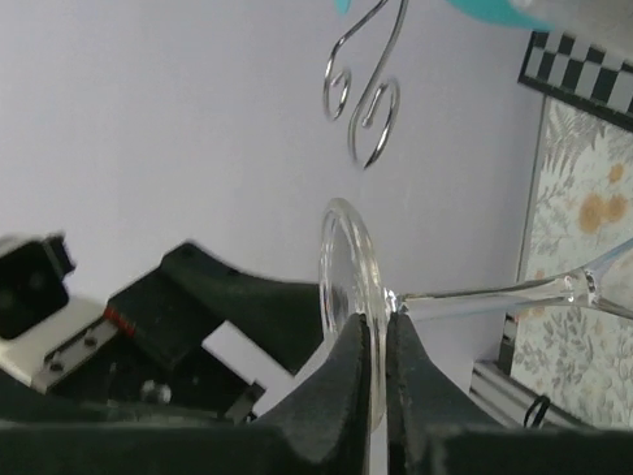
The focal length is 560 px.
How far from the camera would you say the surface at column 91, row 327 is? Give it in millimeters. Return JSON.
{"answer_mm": 291}
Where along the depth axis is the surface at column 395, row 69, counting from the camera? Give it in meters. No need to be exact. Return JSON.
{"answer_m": 0.78}
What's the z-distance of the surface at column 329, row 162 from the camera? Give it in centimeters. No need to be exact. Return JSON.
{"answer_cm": 78}
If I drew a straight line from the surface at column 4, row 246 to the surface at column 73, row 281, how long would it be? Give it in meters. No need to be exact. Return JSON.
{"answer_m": 0.47}
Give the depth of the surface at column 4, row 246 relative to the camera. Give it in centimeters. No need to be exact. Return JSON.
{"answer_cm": 29}
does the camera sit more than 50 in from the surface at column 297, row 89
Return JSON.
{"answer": false}
